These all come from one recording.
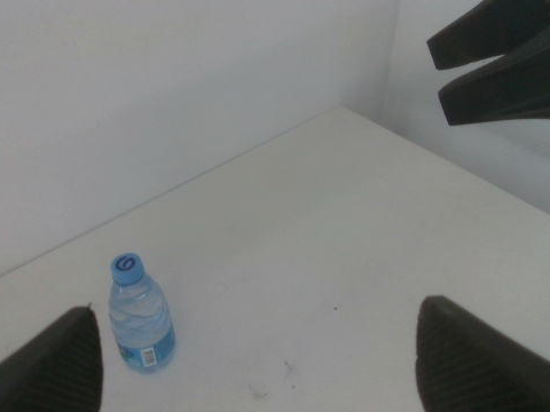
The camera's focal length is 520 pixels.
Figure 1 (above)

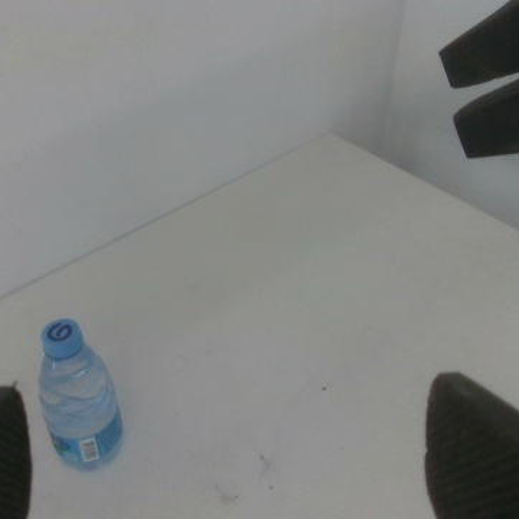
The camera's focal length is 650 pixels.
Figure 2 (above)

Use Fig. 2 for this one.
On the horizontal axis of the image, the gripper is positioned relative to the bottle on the right.
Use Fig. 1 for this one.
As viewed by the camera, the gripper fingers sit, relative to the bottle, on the right.
